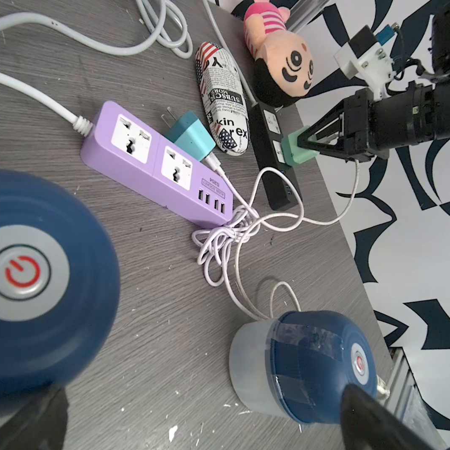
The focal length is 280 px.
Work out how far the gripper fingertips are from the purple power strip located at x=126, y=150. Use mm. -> 202 millimetres
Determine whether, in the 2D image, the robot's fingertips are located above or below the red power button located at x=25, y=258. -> below
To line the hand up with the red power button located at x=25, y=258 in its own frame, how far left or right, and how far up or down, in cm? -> 5.6 centimetres left, 4.2 centimetres up
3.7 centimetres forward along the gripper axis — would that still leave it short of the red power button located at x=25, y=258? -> no
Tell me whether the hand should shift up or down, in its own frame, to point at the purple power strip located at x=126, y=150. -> up
